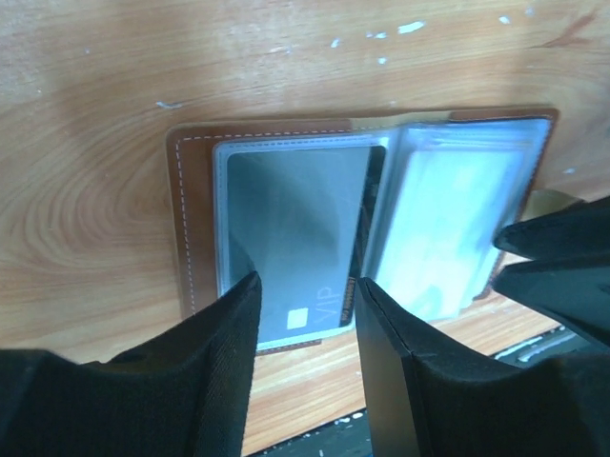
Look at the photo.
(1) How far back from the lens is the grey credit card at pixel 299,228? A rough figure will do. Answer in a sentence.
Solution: The camera is separated from the grey credit card at pixel 299,228 by 151mm.
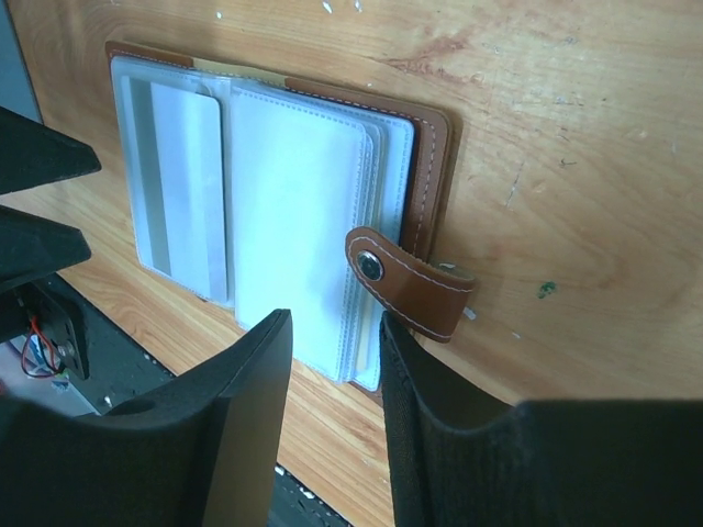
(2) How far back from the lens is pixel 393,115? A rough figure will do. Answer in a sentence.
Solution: The camera is separated from pixel 393,115 by 125mm.
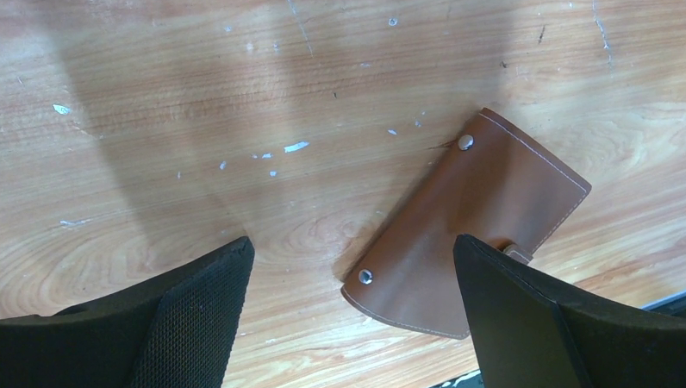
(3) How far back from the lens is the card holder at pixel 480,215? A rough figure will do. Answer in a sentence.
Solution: The camera is separated from the card holder at pixel 480,215 by 157mm.
